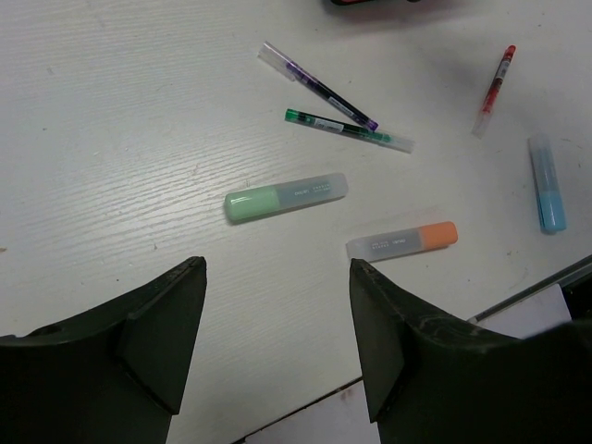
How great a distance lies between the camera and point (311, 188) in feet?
1.101

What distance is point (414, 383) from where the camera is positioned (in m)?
0.072

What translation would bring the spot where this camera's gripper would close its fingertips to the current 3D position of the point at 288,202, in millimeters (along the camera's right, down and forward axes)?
(5, -38, 178)

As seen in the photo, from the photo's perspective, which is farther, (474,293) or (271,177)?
(474,293)

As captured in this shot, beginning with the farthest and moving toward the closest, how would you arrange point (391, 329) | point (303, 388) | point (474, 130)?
point (474, 130) → point (303, 388) → point (391, 329)

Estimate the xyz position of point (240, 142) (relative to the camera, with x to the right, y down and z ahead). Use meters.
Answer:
(-0.045, -0.077, 0.341)

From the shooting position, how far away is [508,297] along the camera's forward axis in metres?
0.394

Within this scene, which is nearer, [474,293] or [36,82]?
[36,82]

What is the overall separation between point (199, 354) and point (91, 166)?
0.596 ft

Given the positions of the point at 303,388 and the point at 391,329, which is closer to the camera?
the point at 391,329

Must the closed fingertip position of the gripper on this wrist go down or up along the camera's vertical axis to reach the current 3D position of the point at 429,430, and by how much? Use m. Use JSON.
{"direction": "down", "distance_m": 0.023}

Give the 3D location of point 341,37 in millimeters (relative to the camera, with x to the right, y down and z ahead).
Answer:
(57, -204, 391)

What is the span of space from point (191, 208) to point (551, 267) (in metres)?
0.408

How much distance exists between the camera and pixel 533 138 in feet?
1.436

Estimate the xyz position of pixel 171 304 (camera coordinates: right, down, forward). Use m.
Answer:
(-0.035, 0.024, 0.108)

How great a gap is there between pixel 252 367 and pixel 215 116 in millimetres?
229

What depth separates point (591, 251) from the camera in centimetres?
43.8

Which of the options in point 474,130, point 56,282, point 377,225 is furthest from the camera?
point 474,130

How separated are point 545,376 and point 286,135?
333 mm

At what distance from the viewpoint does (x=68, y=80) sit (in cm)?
30.8

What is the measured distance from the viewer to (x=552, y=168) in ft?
1.384

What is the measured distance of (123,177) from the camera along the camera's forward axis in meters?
0.307

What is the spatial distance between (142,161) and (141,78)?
0.258ft

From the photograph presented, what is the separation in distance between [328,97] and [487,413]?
35.4 centimetres

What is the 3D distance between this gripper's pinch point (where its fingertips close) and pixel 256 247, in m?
0.181

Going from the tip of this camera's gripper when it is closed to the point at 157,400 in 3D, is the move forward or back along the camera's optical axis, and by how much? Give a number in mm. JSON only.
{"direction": "back", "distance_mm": 52}

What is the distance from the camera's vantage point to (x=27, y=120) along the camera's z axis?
11.58 inches
